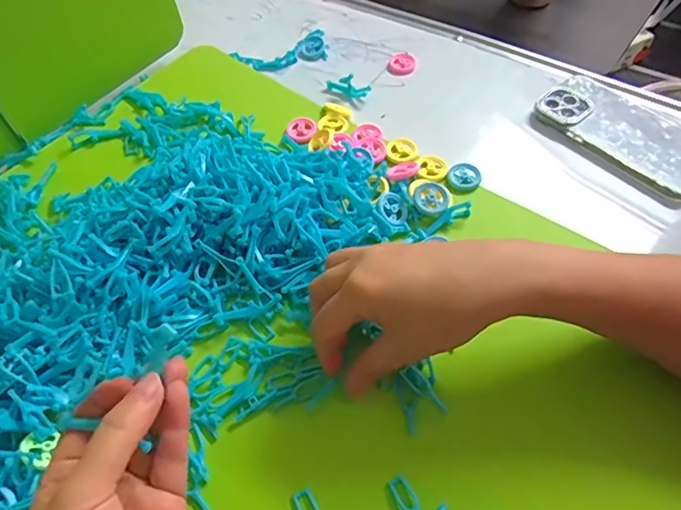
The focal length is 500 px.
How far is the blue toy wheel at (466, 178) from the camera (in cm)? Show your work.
Edge pixels: (446, 178), (481, 178)
Physical size ≈ 3.1 cm
Size in pixels = 481 - 446 = 35 px
Depth = focal length * physical size / size in pixels = 500 * 3.1 / 35 = 44.3 cm
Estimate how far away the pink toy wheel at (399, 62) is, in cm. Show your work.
Edge pixels: (386, 64), (417, 64)
Physical size ≈ 3.3 cm
Size in pixels = 417 - 386 = 31 px
Depth = focal length * physical size / size in pixels = 500 * 3.3 / 31 = 53.2 cm
